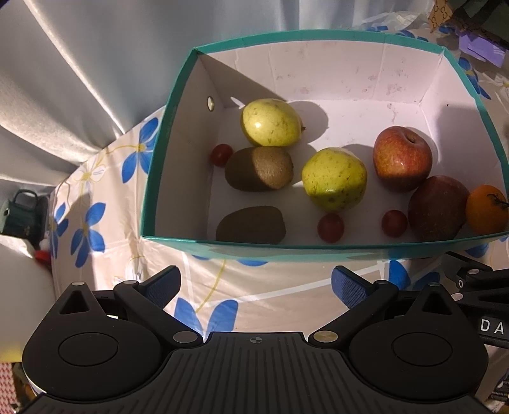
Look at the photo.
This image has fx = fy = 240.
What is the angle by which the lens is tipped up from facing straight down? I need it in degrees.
21
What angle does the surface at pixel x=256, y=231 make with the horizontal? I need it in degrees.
10
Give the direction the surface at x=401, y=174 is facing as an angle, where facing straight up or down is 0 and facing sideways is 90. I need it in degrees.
60
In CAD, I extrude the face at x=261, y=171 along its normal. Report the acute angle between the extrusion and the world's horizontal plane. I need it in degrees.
65
